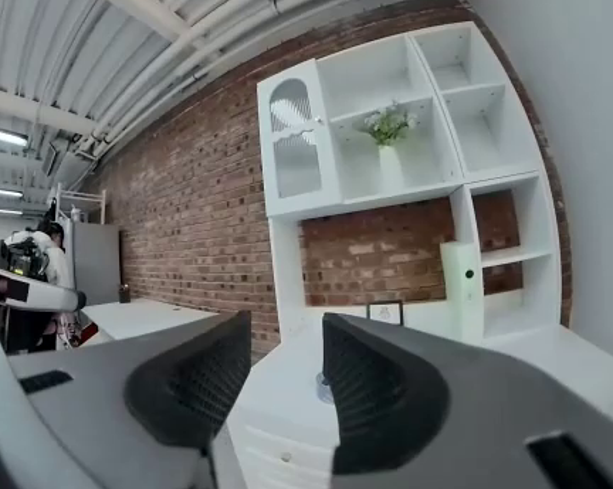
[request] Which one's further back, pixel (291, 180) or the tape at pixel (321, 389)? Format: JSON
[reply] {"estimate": "pixel (291, 180)"}
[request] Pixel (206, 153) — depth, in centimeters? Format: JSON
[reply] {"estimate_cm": 145.5}
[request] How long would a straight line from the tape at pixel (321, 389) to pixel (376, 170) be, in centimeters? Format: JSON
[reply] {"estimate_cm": 85.1}
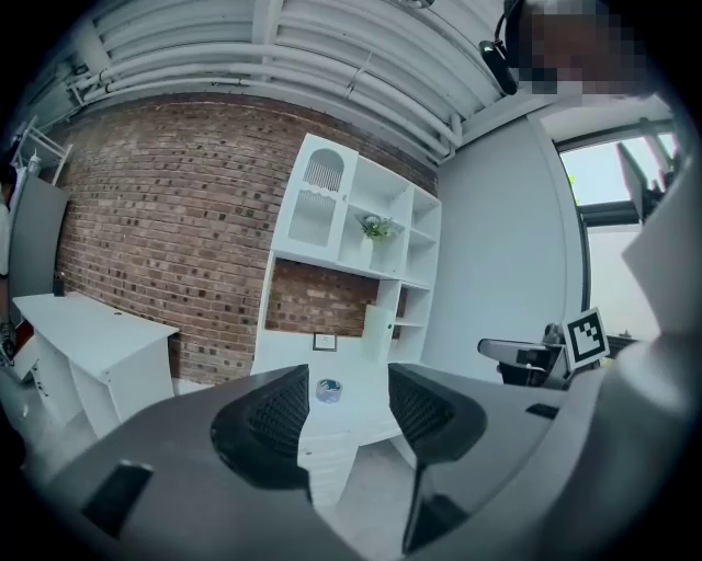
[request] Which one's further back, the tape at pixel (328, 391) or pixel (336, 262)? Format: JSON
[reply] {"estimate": "pixel (336, 262)"}
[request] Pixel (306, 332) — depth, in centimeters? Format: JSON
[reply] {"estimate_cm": 109.0}
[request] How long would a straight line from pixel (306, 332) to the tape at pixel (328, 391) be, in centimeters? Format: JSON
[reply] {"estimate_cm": 62.0}
